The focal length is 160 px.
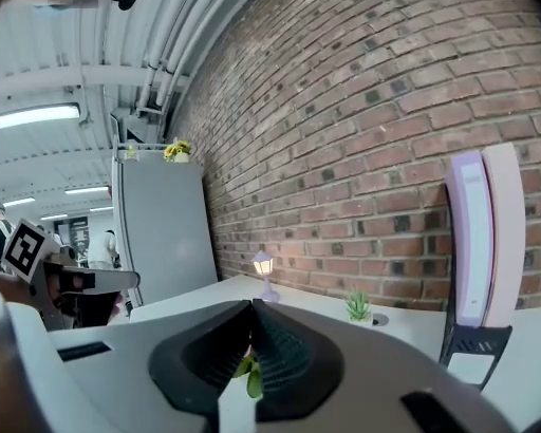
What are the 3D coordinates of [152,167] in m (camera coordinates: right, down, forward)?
(-0.707, -0.306, 0.800)

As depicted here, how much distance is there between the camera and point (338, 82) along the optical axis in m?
0.41

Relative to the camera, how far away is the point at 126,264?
627mm

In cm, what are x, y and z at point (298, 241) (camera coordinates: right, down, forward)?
(10.7, 9.4, 60.2)

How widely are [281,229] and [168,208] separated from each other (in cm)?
69.2

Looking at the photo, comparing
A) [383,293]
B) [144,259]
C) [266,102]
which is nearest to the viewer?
[383,293]

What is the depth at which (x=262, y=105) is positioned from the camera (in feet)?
2.12

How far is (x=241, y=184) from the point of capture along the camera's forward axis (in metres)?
0.82

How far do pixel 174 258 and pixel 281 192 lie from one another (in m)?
0.73

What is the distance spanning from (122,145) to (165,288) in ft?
4.49

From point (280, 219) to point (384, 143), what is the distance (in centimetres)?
44.5

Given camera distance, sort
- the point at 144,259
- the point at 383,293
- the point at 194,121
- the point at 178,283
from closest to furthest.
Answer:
the point at 383,293, the point at 144,259, the point at 178,283, the point at 194,121

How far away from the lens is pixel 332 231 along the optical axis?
504 mm

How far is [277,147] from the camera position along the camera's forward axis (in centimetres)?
62.3

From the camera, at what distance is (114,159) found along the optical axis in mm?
638

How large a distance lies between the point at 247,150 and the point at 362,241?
0.64 metres

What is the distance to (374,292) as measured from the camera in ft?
1.36

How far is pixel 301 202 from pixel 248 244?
395 mm

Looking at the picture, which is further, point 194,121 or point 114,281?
point 194,121

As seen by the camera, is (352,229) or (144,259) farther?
(144,259)

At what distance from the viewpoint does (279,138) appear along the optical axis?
610 mm

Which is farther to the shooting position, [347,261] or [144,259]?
[144,259]

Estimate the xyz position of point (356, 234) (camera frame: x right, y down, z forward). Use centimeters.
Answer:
(25.7, 5.4, 44.9)
